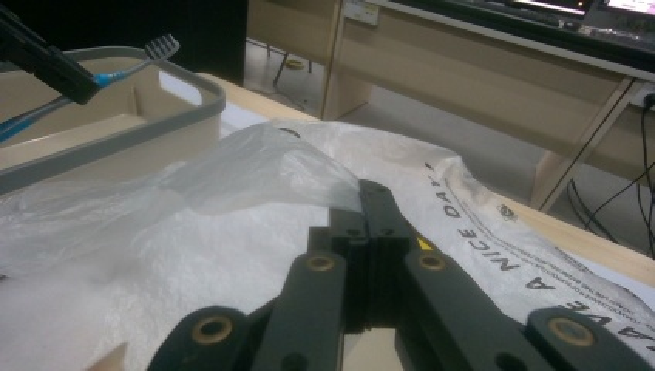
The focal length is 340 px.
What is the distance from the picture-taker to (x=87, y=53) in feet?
1.283

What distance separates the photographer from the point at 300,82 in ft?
7.794

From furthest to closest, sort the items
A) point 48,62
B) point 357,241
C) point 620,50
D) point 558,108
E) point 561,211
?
point 561,211, point 558,108, point 620,50, point 48,62, point 357,241

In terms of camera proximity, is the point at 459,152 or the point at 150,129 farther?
the point at 459,152

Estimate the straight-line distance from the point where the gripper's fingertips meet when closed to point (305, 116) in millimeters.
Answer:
470

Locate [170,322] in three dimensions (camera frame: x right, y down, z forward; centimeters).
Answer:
(-11.2, 9.8, 24.0)

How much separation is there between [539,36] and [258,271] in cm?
125.2

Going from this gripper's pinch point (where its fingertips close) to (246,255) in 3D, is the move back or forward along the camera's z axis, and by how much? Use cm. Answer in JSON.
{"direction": "forward", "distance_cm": 18.3}

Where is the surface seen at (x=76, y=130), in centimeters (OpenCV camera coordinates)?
(-31.2, -6.9, 41.5)

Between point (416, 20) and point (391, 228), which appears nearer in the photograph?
point (391, 228)

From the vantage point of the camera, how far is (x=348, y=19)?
1.551 m

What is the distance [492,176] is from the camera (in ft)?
5.963

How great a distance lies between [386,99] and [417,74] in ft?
2.901

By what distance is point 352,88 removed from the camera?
2.019 m

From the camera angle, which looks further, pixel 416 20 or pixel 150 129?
pixel 416 20

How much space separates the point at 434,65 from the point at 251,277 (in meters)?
1.431

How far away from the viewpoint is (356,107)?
85.66 inches

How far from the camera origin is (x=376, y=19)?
4.847 ft

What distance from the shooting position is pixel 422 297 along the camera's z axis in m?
0.061

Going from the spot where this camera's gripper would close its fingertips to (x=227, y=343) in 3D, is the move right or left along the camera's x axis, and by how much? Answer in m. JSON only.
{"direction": "left", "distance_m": 0.024}

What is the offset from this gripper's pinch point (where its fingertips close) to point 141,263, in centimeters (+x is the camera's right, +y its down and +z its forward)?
(-16.1, 5.7, 16.1)

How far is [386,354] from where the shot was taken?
248 millimetres

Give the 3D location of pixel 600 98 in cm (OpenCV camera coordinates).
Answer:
(100.3, -32.2, 122.4)

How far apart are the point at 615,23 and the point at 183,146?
174.8 centimetres

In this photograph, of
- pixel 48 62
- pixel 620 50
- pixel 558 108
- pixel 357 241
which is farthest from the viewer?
pixel 558 108

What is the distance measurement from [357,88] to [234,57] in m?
0.853

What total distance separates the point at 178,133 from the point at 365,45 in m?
1.431
